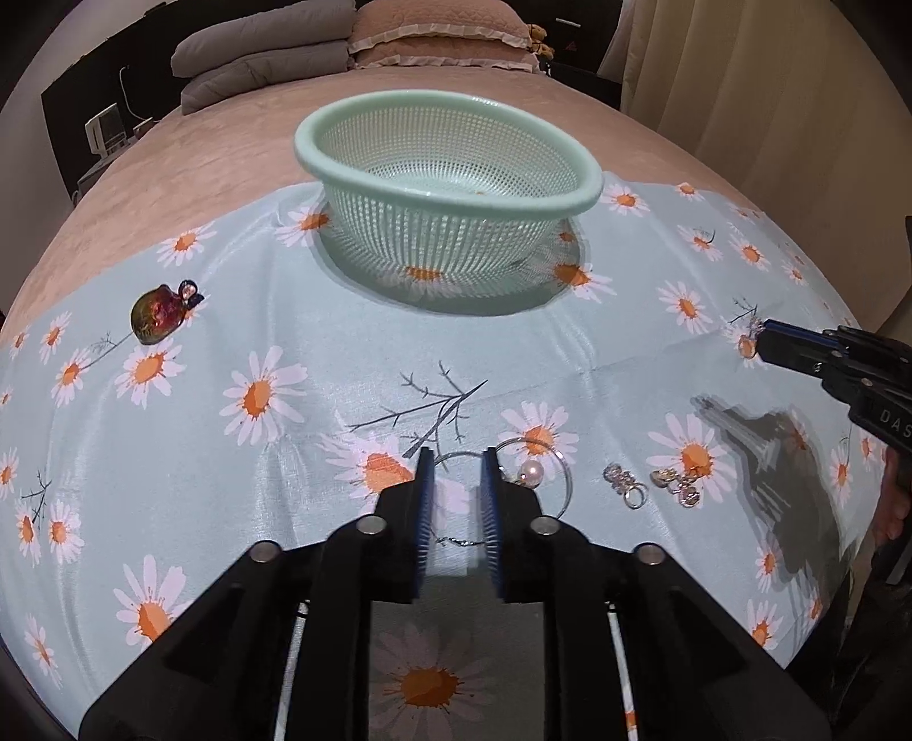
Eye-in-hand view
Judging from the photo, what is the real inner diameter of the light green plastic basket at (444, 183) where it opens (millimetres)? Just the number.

193

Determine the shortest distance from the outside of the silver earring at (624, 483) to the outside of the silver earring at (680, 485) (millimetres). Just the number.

9

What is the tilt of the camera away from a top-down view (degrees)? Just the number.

34

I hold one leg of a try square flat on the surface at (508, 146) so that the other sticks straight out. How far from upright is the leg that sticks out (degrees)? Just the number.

80

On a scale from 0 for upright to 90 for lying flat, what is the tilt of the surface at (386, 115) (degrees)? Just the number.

10

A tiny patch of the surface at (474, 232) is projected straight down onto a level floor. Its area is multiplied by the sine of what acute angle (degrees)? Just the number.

25

